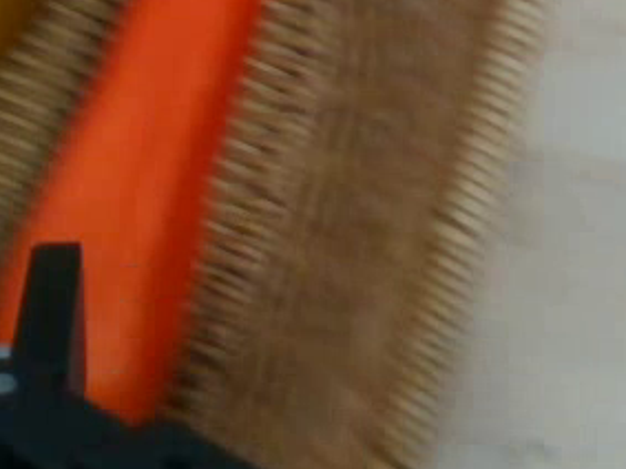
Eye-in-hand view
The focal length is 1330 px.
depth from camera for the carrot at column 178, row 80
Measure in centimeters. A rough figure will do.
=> 30cm from the camera.
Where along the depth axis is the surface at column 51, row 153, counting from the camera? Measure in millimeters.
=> Roughly 333mm from the viewpoint.
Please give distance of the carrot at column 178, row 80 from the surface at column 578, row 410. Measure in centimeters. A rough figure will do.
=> It comes to 12cm.
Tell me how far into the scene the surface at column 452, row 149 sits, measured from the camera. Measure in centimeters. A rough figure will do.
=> 26cm or so.
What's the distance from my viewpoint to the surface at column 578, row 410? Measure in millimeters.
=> 323mm, roughly.
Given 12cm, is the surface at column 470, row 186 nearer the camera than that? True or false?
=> false
